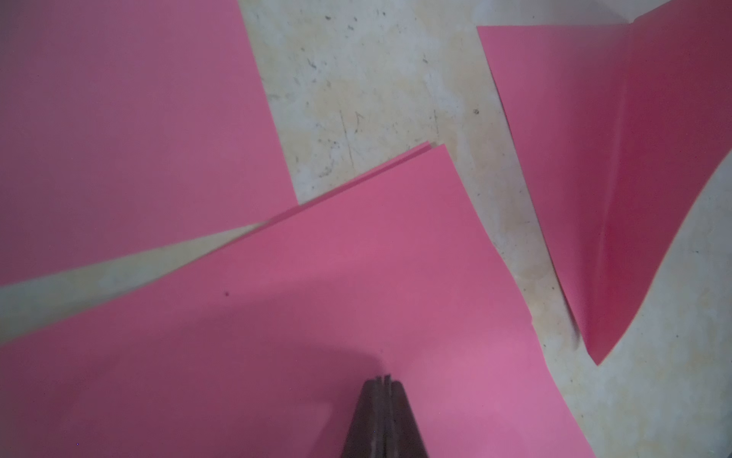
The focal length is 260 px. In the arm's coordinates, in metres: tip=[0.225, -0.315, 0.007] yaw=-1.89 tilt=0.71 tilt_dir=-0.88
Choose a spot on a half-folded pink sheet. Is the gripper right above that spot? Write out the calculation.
Half-folded pink sheet: pixel (594, 158)
Going straight down, the gripper lands at: (372, 383)
Gap right in the image ≈ 0.152 m
Gap up in the image ≈ 0.105 m
Image right, in the arm's axes = (cos(yaw), sin(yaw)) = (cos(-1.89), sin(-1.89)) = (-0.314, -0.949)
Image up, in the arm's axes = (-sin(yaw), cos(yaw)) = (0.949, -0.314)
Move = gap right × image right + gap up × image up = 0.152 × (-0.314, -0.949) + 0.105 × (0.949, -0.314) = (0.052, -0.177) m
Goal = tip + move = (0.225, -0.315) + (0.052, -0.177) = (0.277, -0.492) m
Length of the move = √(0.052² + (-0.177)²) = 0.184 m
Lined up (within 0.02 m)? 0.184 ≥ 0.02, so no
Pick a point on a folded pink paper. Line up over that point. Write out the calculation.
Folded pink paper: pixel (356, 278)
Going straight down, the gripper lands at: (372, 383)
Gap right in the image ≈ -0.008 m
Gap up in the image ≈ 0.037 m
Image right, in the arm's axes = (cos(yaw), sin(yaw)) = (cos(-1.89), sin(-1.89)) = (-0.314, -0.949)
Image up, in the arm's axes = (-sin(yaw), cos(yaw)) = (0.949, -0.314)
Move = gap right × image right + gap up × image up = -0.008 × (-0.314, -0.949) + 0.037 × (0.949, -0.314) = (0.038, -0.004) m
Goal = tip + move = (0.225, -0.315) + (0.038, -0.004) = (0.263, -0.319) m
Length of the move = √(0.038² + (-0.004)²) = 0.038 m
Lined up to begin with (within 0.02 m)? 0.038 ≥ 0.02, so no
